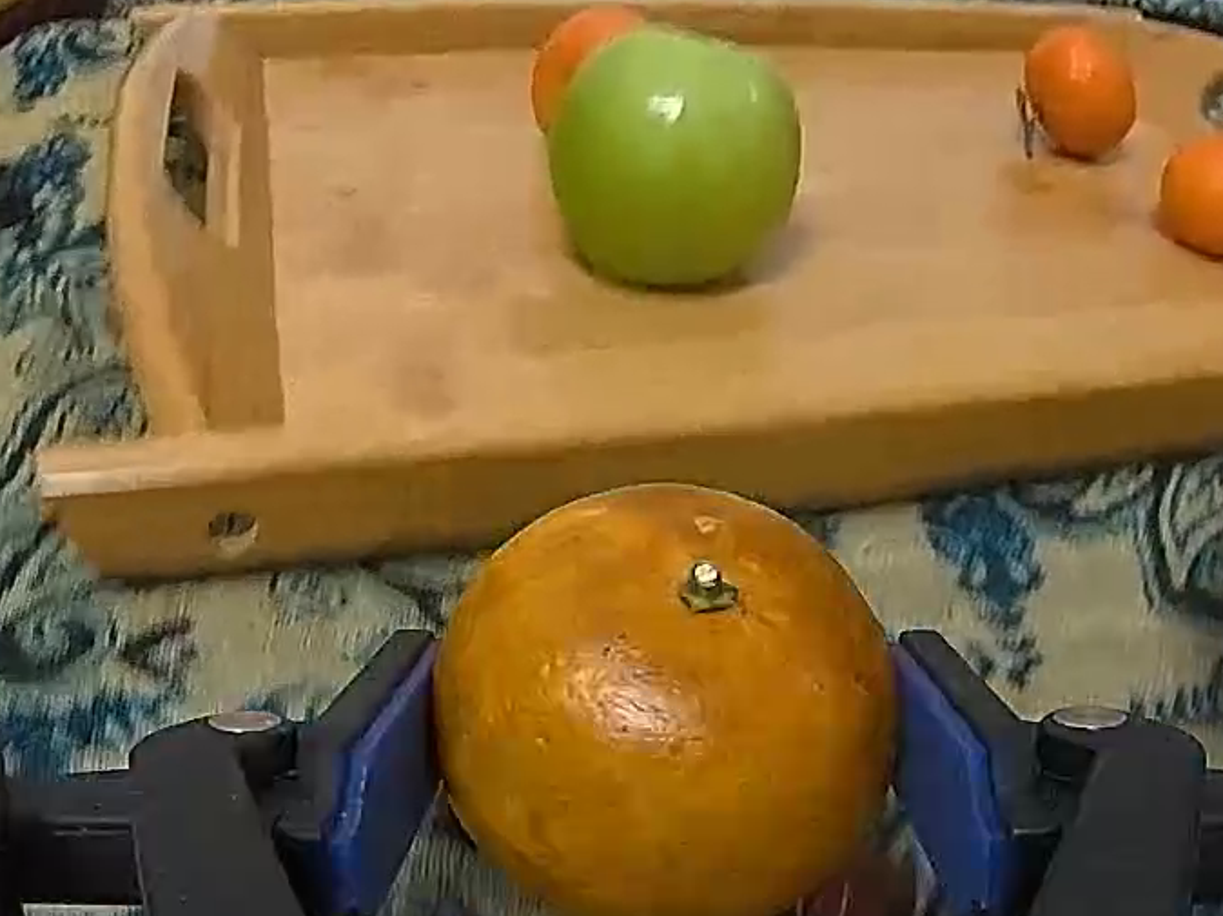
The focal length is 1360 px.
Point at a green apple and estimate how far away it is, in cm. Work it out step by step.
Pixel: (674, 158)
Endpoints: (673, 29), (673, 291)
Size in the image = 291 - 29 = 262 px
True size: about 6.0 cm
Distance = focal length * true size / size in the image = 1360 * 6.0 / 262 = 31.1 cm
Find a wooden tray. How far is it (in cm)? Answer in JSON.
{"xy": [410, 349], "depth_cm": 28.8}
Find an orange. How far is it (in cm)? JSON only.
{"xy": [665, 706], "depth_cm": 12.7}
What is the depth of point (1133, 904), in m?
0.075
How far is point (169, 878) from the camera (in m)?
0.078
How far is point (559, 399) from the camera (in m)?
0.278
